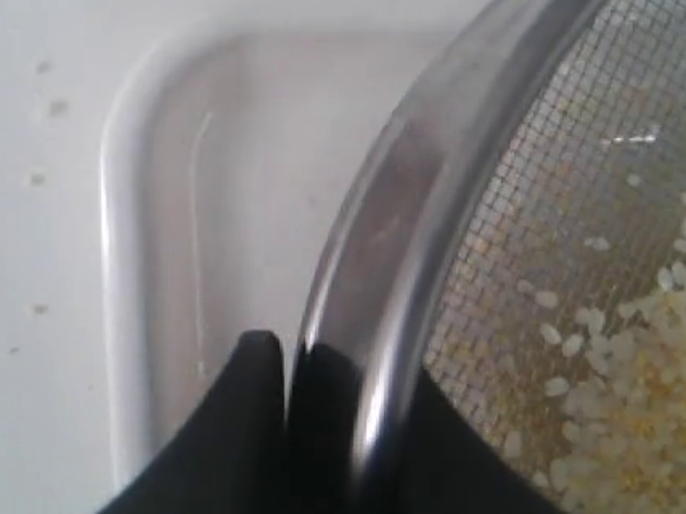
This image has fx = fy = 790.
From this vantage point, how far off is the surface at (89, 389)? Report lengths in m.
Roughly 0.157 m.
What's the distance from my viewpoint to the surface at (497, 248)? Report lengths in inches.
5.5 in from the camera.
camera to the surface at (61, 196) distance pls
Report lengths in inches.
Around 5.9 in.
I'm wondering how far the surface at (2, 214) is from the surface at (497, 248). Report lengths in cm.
~9.1 cm
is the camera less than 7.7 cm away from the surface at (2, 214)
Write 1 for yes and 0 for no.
0
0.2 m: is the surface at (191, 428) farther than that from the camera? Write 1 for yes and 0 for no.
0
